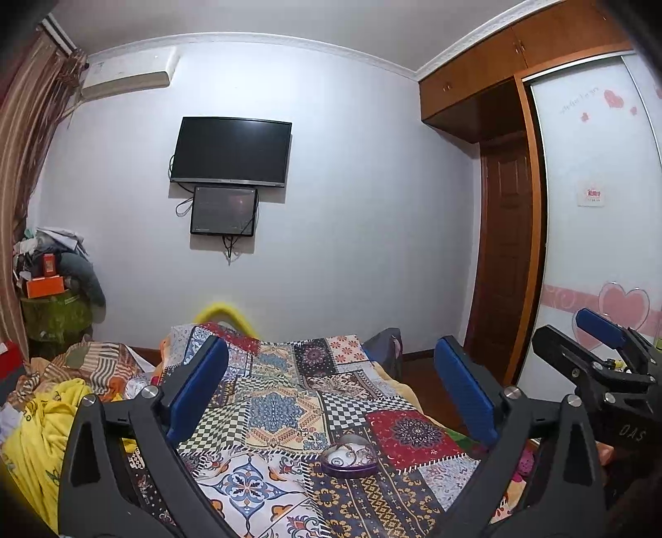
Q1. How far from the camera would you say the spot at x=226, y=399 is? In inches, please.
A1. 22.1 inches

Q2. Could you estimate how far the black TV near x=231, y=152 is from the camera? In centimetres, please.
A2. 132.7 centimetres

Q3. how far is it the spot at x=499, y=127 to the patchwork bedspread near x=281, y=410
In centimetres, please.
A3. 226.7 centimetres

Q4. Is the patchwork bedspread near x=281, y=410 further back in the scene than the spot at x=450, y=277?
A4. Nope

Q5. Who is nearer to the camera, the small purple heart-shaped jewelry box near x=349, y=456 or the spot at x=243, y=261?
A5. The small purple heart-shaped jewelry box near x=349, y=456

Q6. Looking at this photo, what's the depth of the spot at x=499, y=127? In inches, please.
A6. 58.4 inches

